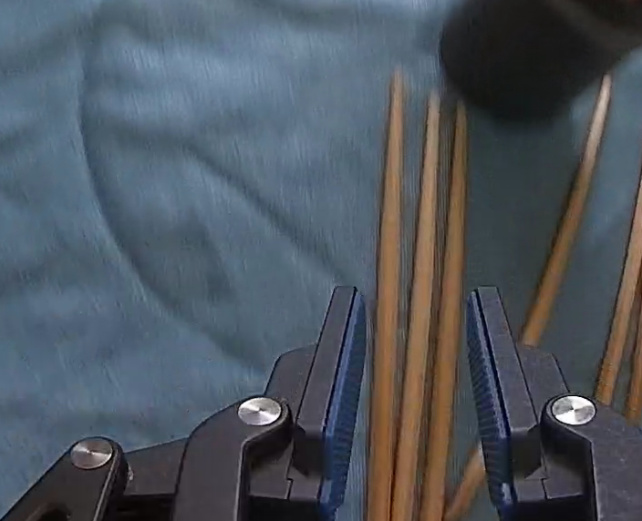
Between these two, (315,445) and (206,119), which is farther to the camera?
(206,119)

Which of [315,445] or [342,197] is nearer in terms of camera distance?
[315,445]

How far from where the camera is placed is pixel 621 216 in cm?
24.6

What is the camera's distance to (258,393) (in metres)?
0.19

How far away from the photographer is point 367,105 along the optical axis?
9.04 inches

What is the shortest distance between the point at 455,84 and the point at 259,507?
0.700 feet

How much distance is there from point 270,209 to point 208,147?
0.03 meters

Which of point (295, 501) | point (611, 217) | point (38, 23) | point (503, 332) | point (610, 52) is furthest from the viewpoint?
point (611, 217)

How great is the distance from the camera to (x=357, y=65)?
0.23 metres

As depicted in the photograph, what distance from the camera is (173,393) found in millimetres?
183

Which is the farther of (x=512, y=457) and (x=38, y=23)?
(x=38, y=23)

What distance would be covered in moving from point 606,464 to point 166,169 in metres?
0.18

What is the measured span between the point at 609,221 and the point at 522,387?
190 mm

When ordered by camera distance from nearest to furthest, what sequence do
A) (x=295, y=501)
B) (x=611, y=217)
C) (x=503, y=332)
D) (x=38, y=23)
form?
1. (x=295, y=501)
2. (x=503, y=332)
3. (x=38, y=23)
4. (x=611, y=217)

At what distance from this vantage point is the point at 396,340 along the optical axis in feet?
0.66

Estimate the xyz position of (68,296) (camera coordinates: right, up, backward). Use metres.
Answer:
(-0.088, -0.015, -0.183)

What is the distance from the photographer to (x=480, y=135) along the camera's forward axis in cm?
23.9

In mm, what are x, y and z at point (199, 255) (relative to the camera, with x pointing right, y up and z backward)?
(-44, 1, -198)

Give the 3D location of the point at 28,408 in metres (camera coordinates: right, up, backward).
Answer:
(-0.100, -0.054, -0.169)

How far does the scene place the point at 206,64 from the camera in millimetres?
218

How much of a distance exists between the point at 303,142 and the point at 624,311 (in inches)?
6.25

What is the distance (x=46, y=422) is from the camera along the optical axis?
16.9cm

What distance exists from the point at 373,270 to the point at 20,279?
0.13 m
